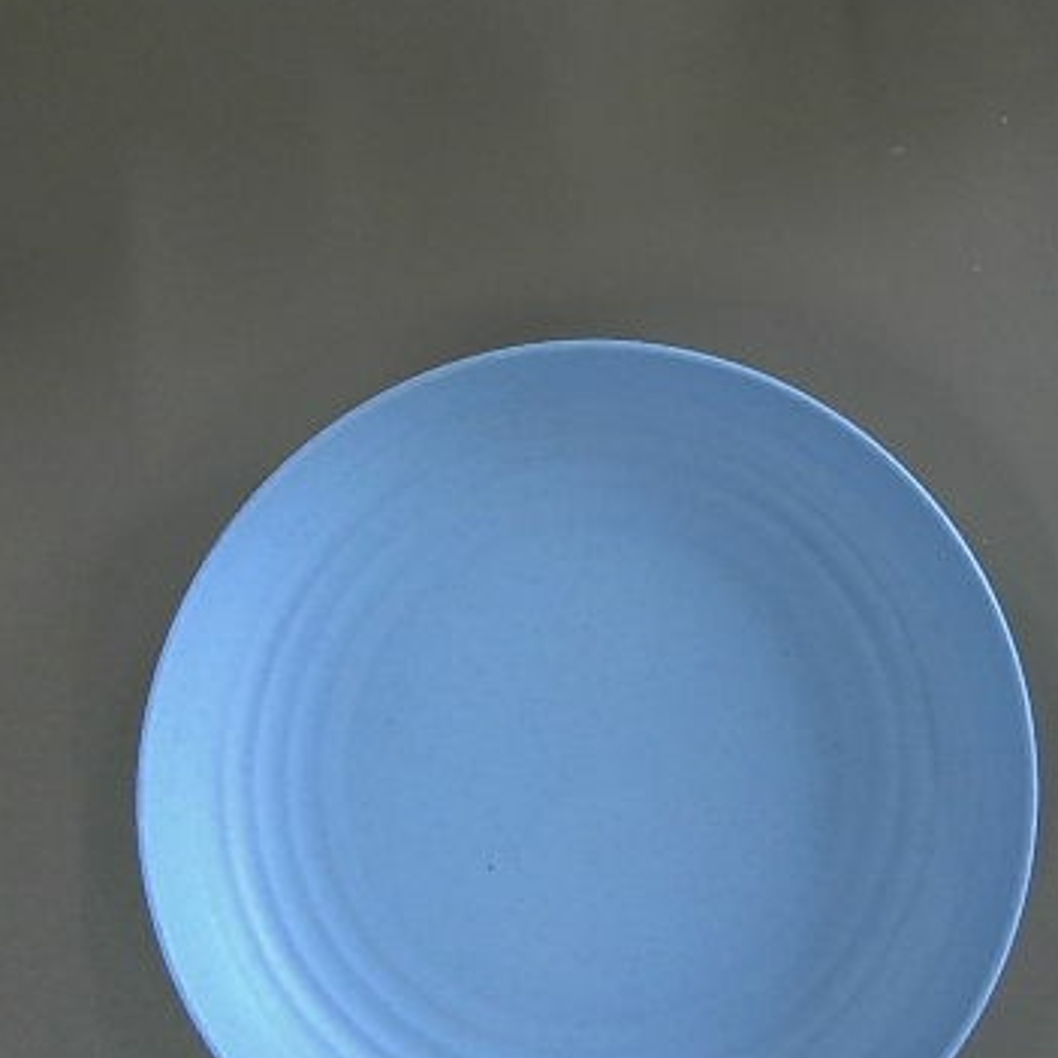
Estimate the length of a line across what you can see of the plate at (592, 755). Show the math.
Real span ≈ 22.7 cm
Edges: (140, 752), (1038, 752)
Span in pixels = 1038 − 140 = 898 px
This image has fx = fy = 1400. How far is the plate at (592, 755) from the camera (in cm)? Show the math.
Depth = focal length × real span / span in pixels = 1400 × 22.7 / 898 = 35.4 cm
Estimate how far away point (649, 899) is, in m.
0.37
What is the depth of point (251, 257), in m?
0.38
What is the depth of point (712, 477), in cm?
37.6
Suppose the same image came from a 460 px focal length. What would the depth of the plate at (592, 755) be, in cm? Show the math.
Depth = focal length × real span / span in pixels = 460 × 22.7 / 898 = 11.6 cm
